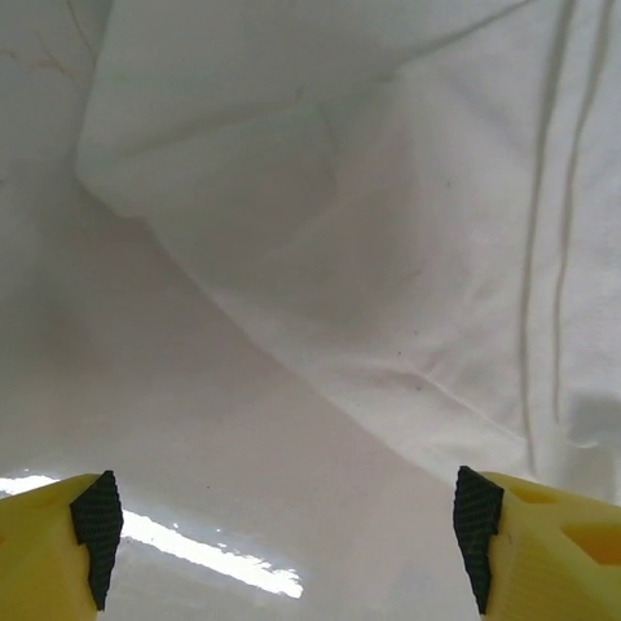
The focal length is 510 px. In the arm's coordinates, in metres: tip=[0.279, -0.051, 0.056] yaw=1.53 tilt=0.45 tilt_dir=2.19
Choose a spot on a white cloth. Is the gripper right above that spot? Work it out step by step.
White cloth: at (430, 197)
Spot straight below the gripper: (230, 422)
Gap right in the picture: about 0.056 m
Gap up in the picture: about 0.056 m
Picture right, in the arm's axes = (cos(yaw), sin(yaw)) = (cos(1.53), sin(1.53)) = (0.041, 0.999)
Picture up, in the arm's axes = (-sin(yaw), cos(yaw)) = (-0.999, 0.041)
Move = gap right * picture right + gap up * picture up = 0.056 * (0.041, 0.999) + 0.056 * (-0.999, 0.041) = (-0.054, 0.058) m
Goal = tip + move = (0.279, -0.051) + (-0.054, 0.058) = (0.225, 0.007) m
Distance to move = sqrt((-0.054)^2 + 0.058^2) = 0.079 m
Lined up (within 0.02 m)? 0.079 >= 0.02, so no
